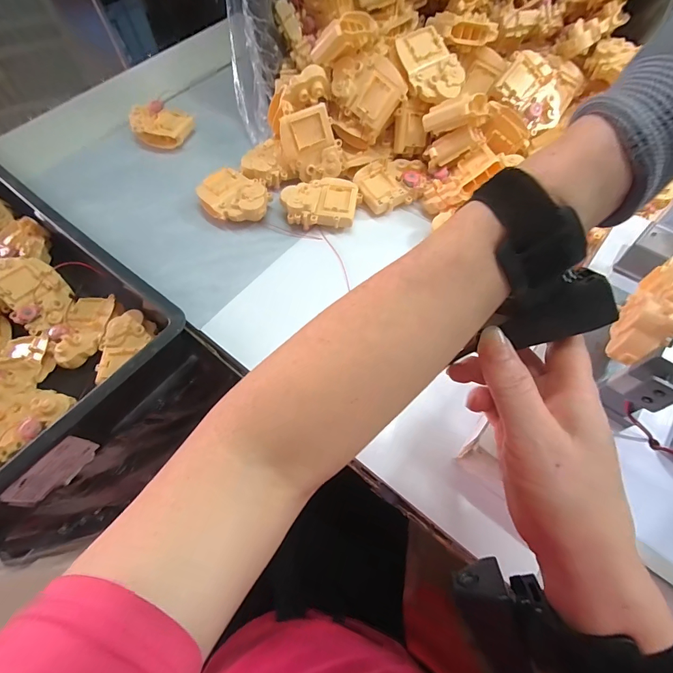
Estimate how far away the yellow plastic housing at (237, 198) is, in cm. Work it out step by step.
Endpoints: (197, 195), (270, 195)
Physical span ≈ 9.8 cm
Span in the image = 270 − 197 = 73 px
Focal length ≈ 370 px
Distance = focal length × physical span ÷ span in the image = 370 × 9.8 ÷ 73 = 49.7 cm
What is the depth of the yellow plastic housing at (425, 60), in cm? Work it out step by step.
Endpoints: (416, 29), (446, 99)
Physical span ≈ 9.6 cm
Span in the image = √((446 − 416)² + (99 − 29)²) = 76 px
Distance = focal length × physical span ÷ span in the image = 370 × 9.6 ÷ 76 = 46.7 cm
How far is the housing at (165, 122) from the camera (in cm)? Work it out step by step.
Endpoints: (129, 125), (195, 125)
Physical span ≈ 10.3 cm
Span in the image = 195 − 129 = 66 px
Distance = focal length × physical span ÷ span in the image = 370 × 10.3 ÷ 66 = 57.7 cm
